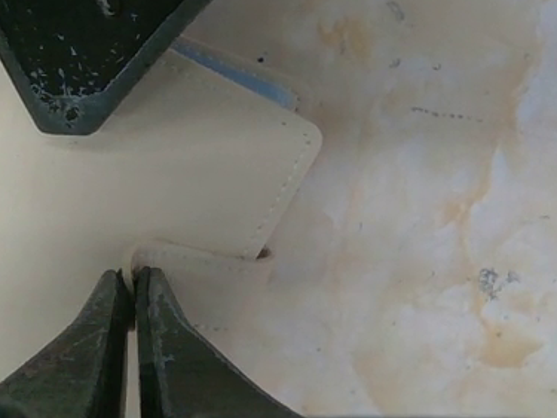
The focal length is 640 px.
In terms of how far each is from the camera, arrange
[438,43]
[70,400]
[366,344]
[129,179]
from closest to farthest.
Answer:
[70,400], [129,179], [438,43], [366,344]

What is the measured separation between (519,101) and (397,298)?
6.4 cm

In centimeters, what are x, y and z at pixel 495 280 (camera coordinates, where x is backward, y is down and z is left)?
(-20.8, 2.1, -6.3)

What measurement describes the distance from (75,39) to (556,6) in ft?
0.440

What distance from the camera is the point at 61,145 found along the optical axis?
141 mm

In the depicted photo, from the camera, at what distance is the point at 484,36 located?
17.9cm

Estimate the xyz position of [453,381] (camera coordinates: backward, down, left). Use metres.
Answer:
(-0.217, 0.054, -0.053)

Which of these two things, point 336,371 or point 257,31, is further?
point 336,371

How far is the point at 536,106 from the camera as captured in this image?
191 millimetres

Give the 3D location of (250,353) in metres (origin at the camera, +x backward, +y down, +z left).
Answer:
(-0.191, 0.042, 0.009)

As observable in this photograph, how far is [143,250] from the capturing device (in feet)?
0.492

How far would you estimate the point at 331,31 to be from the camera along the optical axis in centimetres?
16.6

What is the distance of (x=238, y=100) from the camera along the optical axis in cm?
14.4

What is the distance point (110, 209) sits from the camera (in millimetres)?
147

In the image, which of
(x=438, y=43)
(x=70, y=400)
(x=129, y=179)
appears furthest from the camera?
(x=438, y=43)

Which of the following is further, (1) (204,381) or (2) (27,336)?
(2) (27,336)

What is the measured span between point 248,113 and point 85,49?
4.9cm

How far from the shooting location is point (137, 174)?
145 mm

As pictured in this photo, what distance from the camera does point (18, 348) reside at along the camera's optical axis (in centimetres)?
15.5

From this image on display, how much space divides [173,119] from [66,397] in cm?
8.1

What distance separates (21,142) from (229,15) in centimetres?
5.9

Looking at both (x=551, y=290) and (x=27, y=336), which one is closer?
(x=27, y=336)

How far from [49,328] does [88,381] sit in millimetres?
81
